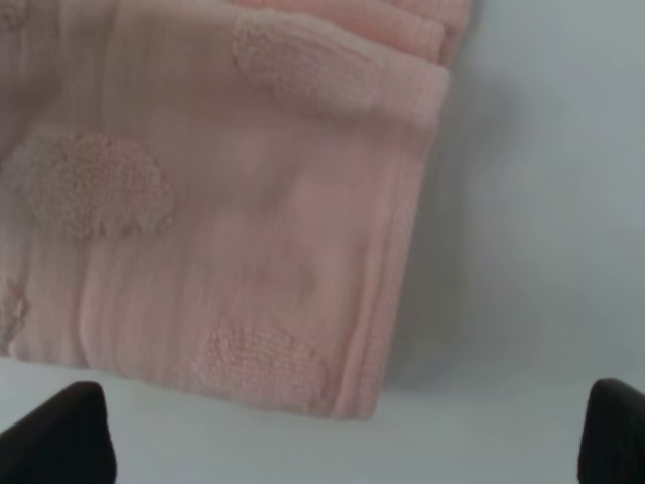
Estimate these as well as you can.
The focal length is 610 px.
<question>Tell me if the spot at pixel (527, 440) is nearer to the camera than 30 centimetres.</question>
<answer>Yes.</answer>
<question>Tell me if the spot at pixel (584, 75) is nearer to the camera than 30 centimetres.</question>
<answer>Yes.</answer>
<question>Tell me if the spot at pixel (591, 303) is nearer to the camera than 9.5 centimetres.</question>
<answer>No.</answer>
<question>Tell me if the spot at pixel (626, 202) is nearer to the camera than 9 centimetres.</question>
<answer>No.</answer>
